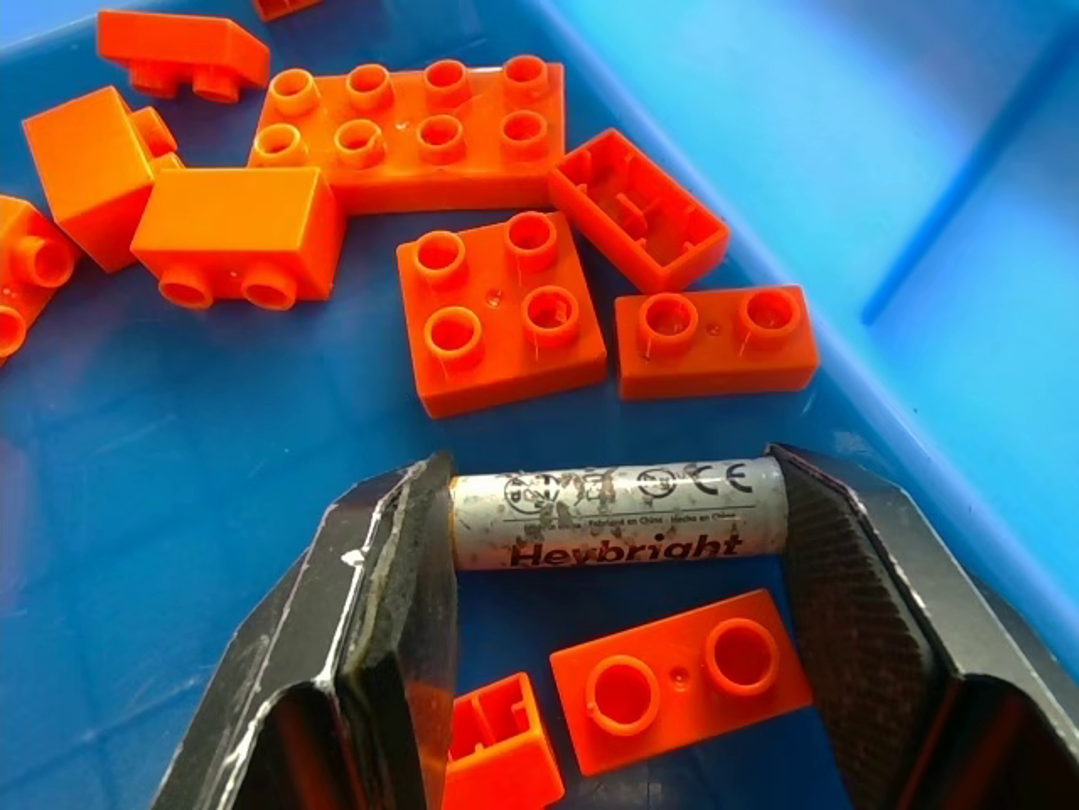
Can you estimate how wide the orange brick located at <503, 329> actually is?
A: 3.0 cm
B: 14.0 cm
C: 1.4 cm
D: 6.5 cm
A
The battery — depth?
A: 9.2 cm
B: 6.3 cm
A
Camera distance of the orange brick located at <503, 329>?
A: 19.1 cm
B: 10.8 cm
B
